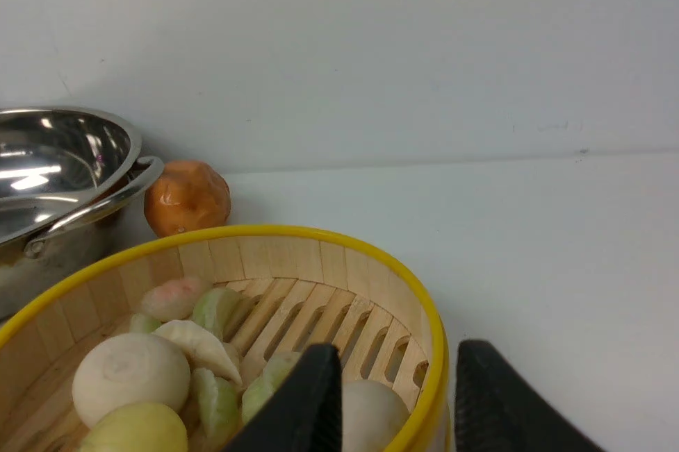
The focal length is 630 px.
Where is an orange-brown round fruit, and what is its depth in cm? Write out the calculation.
Pixel: (188, 196)
Opposite edges: (144, 203), (229, 187)
Apparent span = √((229 − 144)² + (203 − 187)²) = 86 px
Real span ≈ 6.3 cm
Distance = focal length × real span / apparent span = 630 × 6.3 / 86 = 46.2 cm
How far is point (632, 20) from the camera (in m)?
0.495
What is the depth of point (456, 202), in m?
0.508
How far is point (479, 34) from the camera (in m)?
0.506
